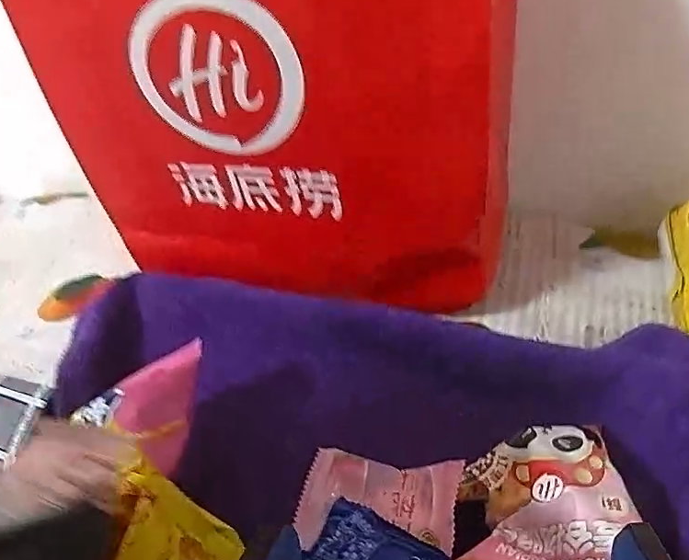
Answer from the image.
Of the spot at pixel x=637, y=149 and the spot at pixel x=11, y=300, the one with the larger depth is the spot at pixel x=11, y=300.
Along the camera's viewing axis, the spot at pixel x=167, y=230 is 32.0 cm out.
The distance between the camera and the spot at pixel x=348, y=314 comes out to 27.6 cm.
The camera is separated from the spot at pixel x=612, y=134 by 31.2 cm.
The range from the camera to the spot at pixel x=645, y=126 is 29.9 cm.
